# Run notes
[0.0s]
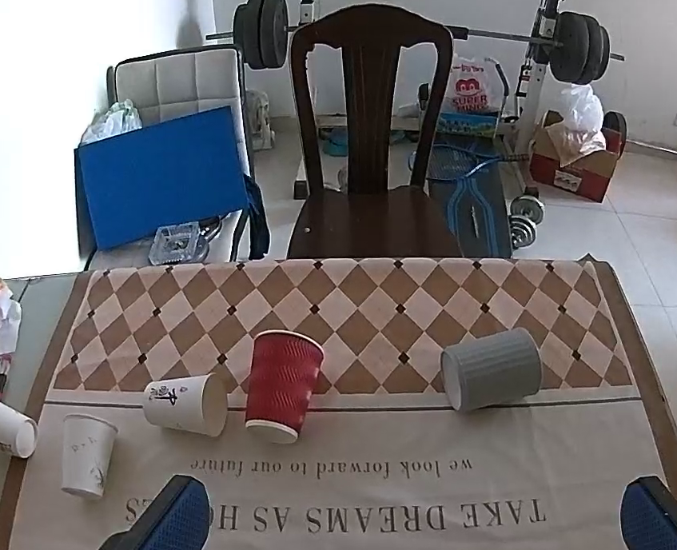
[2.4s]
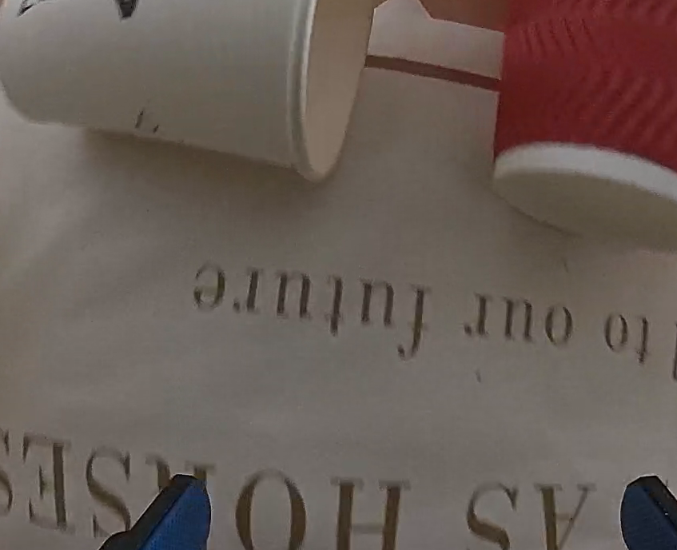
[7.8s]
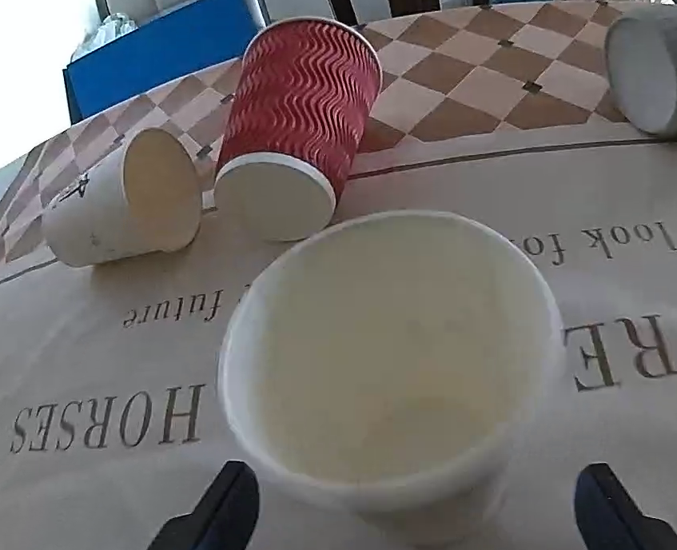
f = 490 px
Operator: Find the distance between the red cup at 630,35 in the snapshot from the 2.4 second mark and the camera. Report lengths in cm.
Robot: 8.3
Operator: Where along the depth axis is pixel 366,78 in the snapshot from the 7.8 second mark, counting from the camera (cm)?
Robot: 27.2
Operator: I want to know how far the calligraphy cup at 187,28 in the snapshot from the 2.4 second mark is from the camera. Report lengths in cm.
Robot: 8.2
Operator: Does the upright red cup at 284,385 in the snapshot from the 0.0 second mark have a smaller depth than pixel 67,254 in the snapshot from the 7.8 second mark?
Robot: no
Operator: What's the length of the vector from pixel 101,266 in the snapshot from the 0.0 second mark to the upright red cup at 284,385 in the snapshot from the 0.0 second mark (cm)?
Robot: 93.3
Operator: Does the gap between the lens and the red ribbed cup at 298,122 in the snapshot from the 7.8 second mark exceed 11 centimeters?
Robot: yes
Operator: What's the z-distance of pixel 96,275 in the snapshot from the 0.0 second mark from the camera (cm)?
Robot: 78.3
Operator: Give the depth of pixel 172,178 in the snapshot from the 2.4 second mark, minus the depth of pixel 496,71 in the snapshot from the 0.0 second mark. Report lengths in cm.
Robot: -200.2
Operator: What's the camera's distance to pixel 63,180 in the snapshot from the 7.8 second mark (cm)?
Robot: 43.3
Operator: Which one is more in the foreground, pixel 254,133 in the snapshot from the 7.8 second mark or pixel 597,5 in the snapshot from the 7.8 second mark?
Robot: pixel 254,133 in the snapshot from the 7.8 second mark
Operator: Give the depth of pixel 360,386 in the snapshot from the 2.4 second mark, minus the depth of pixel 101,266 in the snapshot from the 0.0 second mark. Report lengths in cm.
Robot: -110.9
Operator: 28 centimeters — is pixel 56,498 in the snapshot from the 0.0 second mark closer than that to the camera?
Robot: no
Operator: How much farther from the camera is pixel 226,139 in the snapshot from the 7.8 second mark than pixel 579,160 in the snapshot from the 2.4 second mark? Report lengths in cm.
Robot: 15.3
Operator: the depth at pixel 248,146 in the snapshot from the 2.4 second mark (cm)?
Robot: 10.3
